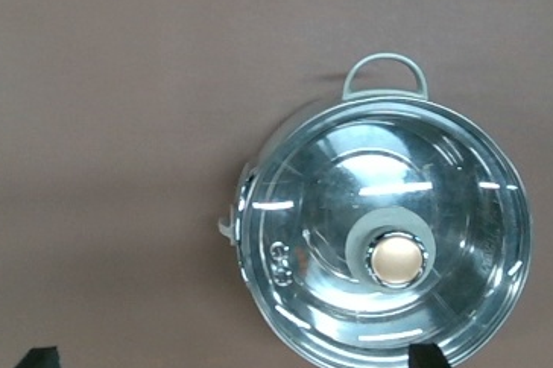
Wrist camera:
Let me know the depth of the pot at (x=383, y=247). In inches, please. 17.6
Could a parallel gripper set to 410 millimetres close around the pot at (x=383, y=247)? Yep
